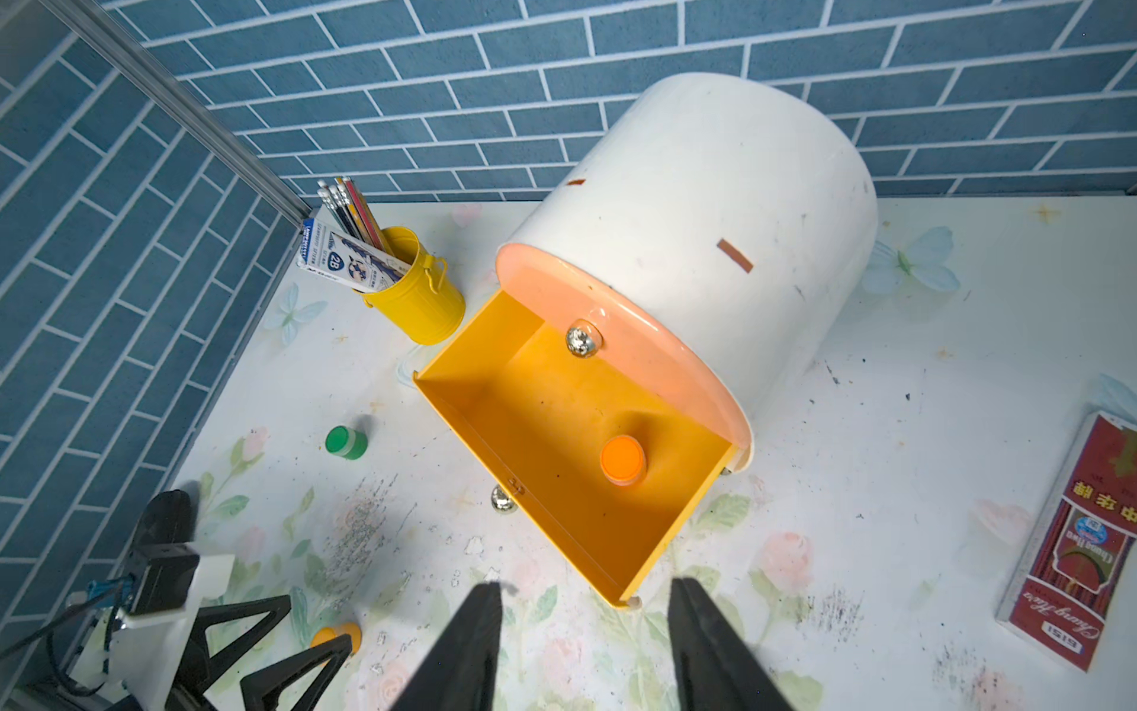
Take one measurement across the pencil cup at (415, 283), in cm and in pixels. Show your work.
Real size ~ 9.0 cm
Edge pixels: (389, 318), (435, 258)
Apparent size = sqrt((435 - 389)**2 + (318 - 258)**2) = 76 px
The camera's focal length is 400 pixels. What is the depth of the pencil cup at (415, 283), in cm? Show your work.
Depth = focal length * real size / apparent size = 400 * 9.0 / 76 = 47.4 cm
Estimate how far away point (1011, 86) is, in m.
0.38
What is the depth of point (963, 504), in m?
0.35
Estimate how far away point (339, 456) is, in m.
0.51
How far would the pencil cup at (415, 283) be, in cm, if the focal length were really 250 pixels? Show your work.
Depth = focal length * real size / apparent size = 250 * 9.0 / 76 = 29.6 cm
